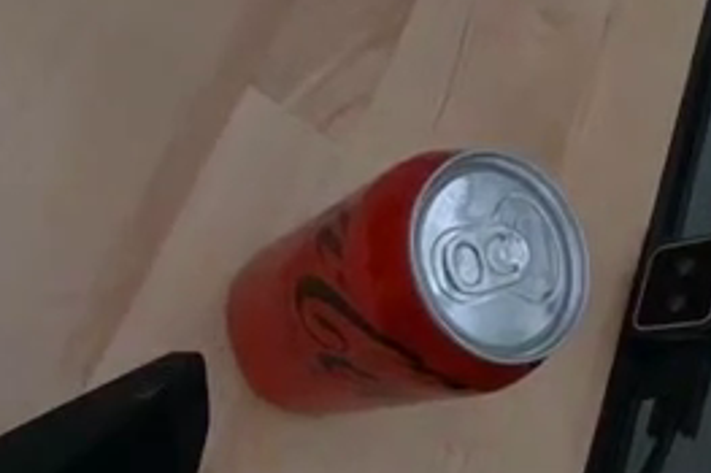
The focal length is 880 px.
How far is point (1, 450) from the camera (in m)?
0.076
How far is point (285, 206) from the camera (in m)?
0.327
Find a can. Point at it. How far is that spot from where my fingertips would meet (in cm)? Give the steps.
Where the fingertips would meet: pixel (519, 399), depth ~ 11.0 cm
Can: pixel (412, 301), depth ~ 20.6 cm
Forward = object depth - fingertip depth = 20.6 - 11.0 = 9.6 cm
Right of the fingertips ~ -1.6 cm
Down from the fingertips ~ -0.6 cm
Straight-line distance = sqrt(forward**2 + right**2 + down**2) = sqrt(9.6**2 + (-1.6)**2 + (-0.6)**2) = 9.8 cm
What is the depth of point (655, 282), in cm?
39.0
